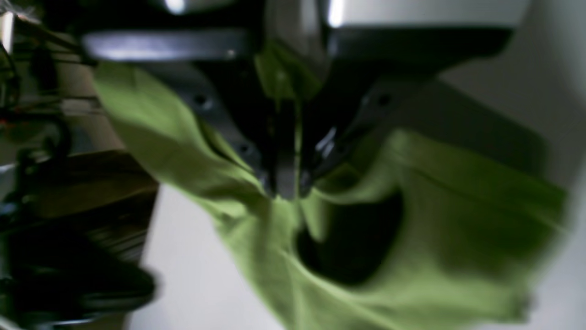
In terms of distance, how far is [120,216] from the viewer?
33.09 inches

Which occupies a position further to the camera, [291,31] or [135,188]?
[135,188]

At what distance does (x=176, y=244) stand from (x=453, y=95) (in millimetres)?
417

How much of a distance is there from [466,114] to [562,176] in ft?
0.169

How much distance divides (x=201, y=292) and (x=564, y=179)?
411mm

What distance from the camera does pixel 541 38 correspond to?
11.2 centimetres

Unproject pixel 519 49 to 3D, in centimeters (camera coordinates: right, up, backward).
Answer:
(11.1, 5.6, -11.8)

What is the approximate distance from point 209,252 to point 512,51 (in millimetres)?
359

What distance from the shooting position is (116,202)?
2.874 ft

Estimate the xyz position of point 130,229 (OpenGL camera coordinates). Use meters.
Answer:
(-0.546, -0.220, -0.824)

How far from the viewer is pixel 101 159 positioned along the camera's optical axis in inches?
34.76

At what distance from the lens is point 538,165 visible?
0.119 meters

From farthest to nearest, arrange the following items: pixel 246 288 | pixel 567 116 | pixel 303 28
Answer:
pixel 246 288
pixel 303 28
pixel 567 116

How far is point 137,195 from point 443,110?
1043mm

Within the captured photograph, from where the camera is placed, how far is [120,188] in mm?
883

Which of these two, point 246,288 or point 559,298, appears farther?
point 246,288

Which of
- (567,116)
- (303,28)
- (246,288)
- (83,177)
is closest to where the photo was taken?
(567,116)

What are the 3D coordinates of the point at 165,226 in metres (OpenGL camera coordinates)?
(-0.216, -0.106, -0.410)

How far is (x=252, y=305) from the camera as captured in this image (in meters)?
0.290

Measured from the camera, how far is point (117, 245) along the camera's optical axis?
0.772 m

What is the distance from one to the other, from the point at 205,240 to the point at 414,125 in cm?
30.3

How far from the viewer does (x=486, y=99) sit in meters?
0.128

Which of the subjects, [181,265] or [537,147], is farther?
[181,265]
